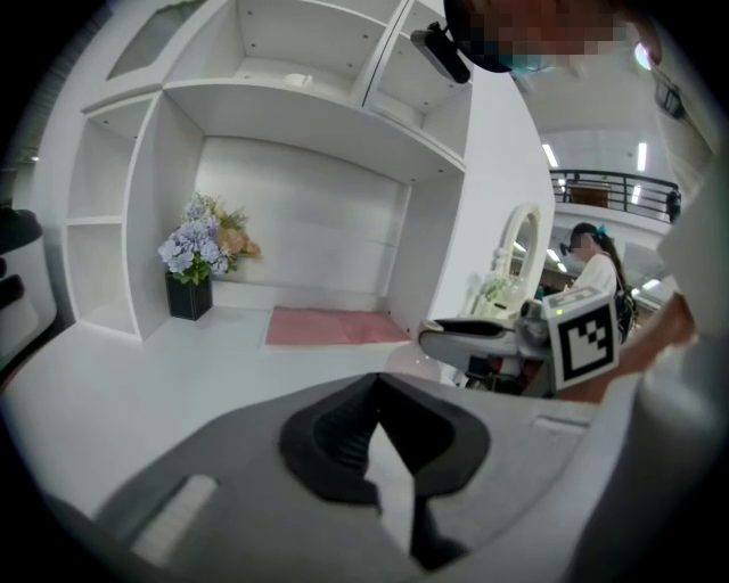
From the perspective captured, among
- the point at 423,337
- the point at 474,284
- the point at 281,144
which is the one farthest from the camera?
the point at 474,284

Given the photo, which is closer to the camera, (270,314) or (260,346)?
(260,346)

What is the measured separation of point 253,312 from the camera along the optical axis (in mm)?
439

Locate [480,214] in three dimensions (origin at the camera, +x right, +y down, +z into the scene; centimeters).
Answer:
(54.9, -37.6, 73.2)

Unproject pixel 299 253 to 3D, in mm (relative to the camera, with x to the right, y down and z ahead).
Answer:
(-214, -111, 492)

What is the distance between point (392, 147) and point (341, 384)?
1.506 feet

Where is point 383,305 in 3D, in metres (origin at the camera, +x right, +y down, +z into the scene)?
(0.051, 0.060, 0.642)

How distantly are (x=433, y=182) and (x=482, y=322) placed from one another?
0.448 meters

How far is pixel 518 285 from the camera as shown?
40.06 inches

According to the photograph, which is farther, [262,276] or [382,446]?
[262,276]

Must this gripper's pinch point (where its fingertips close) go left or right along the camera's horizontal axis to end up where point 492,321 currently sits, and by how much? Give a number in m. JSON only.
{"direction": "right", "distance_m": 0.144}

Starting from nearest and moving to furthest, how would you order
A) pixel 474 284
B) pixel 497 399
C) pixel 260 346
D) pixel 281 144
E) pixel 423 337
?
1. pixel 497 399
2. pixel 423 337
3. pixel 260 346
4. pixel 281 144
5. pixel 474 284

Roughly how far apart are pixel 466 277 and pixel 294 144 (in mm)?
912

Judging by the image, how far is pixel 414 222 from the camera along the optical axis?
20.95 inches

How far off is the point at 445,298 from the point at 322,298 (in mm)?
593

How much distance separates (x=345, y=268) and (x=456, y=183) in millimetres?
410

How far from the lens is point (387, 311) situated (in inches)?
24.88

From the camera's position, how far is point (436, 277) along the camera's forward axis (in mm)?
430

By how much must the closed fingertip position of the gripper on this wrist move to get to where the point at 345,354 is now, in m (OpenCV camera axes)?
(-0.063, 0.096, 0.268)

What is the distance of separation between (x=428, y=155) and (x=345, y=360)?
0.503 meters

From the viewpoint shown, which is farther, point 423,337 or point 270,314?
point 270,314

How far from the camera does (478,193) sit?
0.684m

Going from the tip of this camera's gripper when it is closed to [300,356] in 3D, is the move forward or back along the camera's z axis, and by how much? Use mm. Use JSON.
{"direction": "forward", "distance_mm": 223}

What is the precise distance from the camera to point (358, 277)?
0.593 meters

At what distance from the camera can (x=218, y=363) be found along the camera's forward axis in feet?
0.794

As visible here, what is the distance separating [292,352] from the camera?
338 mm

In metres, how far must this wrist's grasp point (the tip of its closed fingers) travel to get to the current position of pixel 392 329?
0.426
